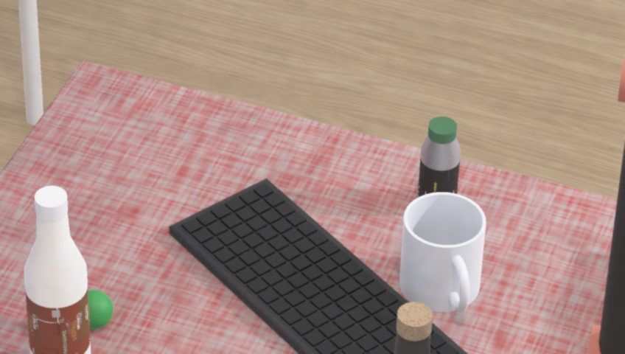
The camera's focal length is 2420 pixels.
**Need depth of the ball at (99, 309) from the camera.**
2.4 m.

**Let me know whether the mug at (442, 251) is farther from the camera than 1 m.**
Yes.

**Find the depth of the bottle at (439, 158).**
2.6 m.

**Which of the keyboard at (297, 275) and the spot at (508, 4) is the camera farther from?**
The spot at (508, 4).

